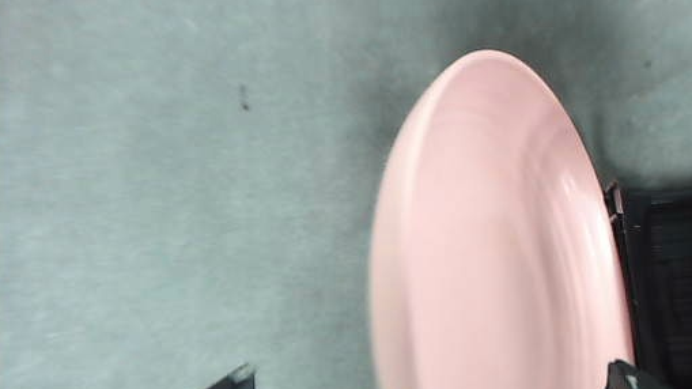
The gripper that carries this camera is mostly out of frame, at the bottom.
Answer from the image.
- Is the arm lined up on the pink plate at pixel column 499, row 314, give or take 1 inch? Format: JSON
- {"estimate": false}
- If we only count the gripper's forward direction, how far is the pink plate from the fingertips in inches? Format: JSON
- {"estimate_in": 4.7}
